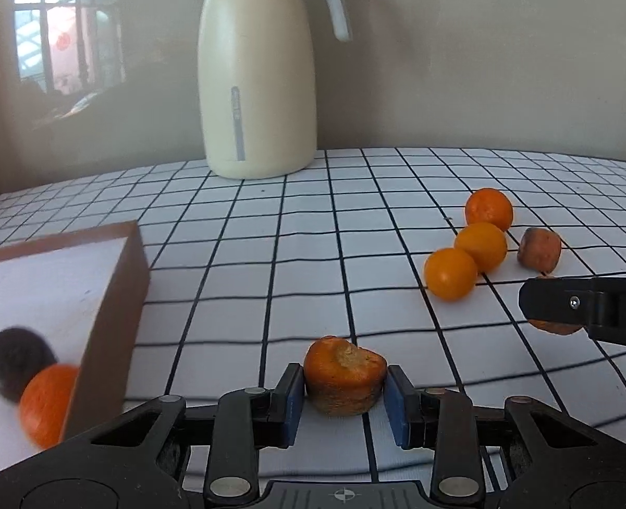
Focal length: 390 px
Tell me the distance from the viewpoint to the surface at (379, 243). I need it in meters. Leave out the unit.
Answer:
0.289
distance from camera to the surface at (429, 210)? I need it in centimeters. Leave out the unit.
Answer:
33.4
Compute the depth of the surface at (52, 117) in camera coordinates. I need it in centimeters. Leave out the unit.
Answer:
50.2
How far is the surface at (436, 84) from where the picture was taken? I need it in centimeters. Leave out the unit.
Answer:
49.6
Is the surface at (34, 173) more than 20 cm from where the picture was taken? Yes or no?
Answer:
Yes
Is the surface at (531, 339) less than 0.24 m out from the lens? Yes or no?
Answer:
Yes
